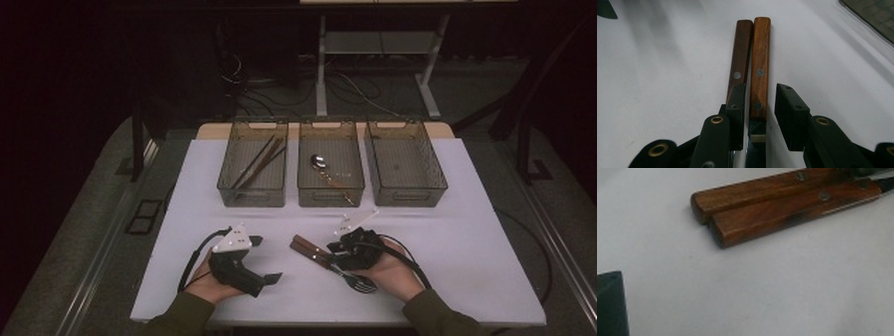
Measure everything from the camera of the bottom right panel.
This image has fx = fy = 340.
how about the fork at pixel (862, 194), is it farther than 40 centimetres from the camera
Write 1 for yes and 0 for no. 0
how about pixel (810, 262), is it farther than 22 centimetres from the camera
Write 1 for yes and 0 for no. 0
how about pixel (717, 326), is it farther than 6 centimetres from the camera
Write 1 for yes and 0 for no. 1
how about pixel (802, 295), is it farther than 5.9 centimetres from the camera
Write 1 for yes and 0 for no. 1
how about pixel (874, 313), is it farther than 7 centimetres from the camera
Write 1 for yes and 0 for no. 1
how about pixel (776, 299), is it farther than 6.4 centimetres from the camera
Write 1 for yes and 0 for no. 1
